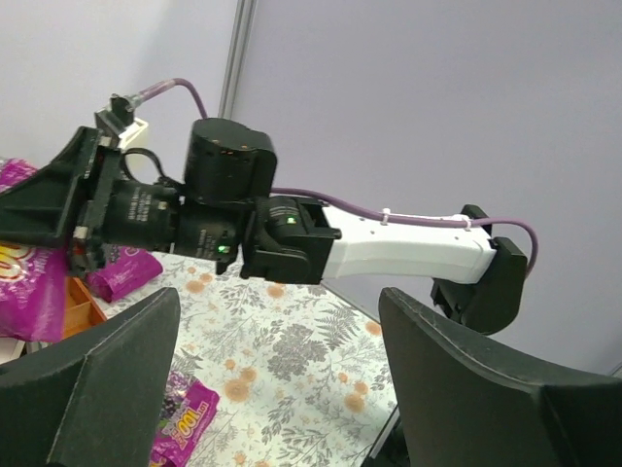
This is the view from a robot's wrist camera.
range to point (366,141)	0.92 m
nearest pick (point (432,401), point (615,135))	point (432,401)
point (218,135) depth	0.31 m
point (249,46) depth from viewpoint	0.99 m
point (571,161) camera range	0.73 m
